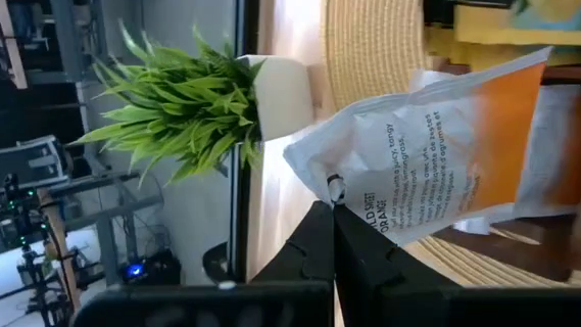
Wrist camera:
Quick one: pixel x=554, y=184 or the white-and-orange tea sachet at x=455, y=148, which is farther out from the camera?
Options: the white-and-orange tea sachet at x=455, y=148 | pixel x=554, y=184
pixel x=554, y=184
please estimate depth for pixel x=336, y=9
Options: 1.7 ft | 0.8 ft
0.8 ft
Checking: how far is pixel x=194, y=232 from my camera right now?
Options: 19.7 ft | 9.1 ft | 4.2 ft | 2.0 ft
9.1 ft
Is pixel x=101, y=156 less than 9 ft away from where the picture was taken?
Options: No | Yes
No
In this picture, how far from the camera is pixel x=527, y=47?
0.4 ft
